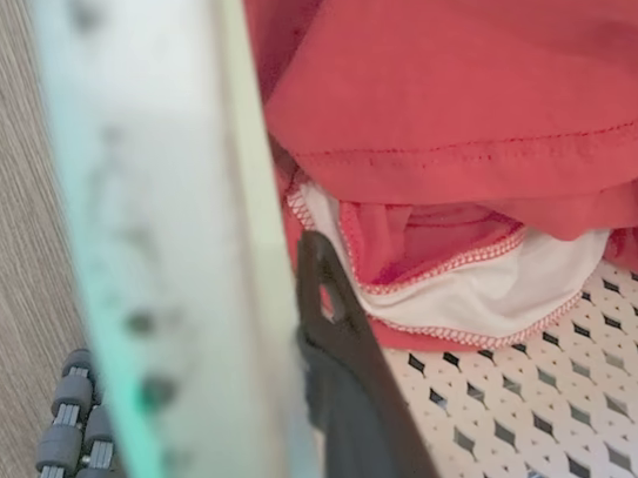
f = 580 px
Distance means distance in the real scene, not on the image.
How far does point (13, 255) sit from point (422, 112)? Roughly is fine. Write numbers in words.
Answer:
thirty-three centimetres
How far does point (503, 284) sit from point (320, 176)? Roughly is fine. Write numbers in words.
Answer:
seven centimetres
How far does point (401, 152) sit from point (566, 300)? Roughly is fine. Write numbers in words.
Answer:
eight centimetres
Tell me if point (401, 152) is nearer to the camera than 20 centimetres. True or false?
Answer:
true
